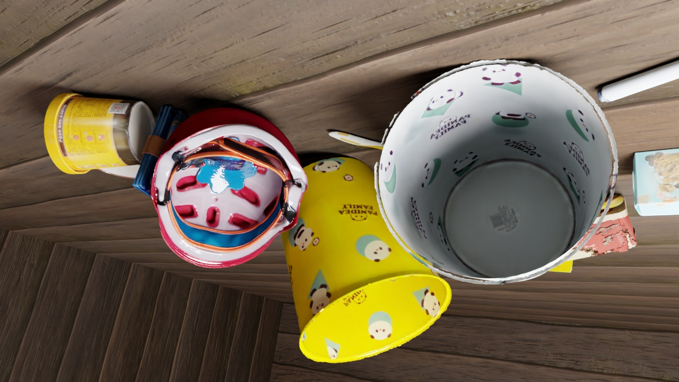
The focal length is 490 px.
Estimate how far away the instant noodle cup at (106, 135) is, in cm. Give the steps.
Edges: (44, 125), (154, 125)
Actual span: about 16.2 cm
Span in the image = 154 - 44 = 110 px
Distance = focal length * actual span / span in the image = 490 * 16.2 / 110 = 72.2 cm
